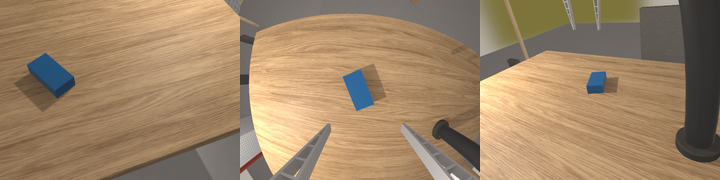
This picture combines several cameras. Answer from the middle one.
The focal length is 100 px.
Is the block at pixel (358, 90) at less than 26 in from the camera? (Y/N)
Y
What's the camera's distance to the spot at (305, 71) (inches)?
12.9 in
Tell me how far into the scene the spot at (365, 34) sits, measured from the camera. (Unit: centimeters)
31.5 cm
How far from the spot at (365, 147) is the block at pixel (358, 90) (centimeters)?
22.2 cm
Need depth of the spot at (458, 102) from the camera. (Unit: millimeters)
333 mm
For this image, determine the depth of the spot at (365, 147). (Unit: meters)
0.350 m
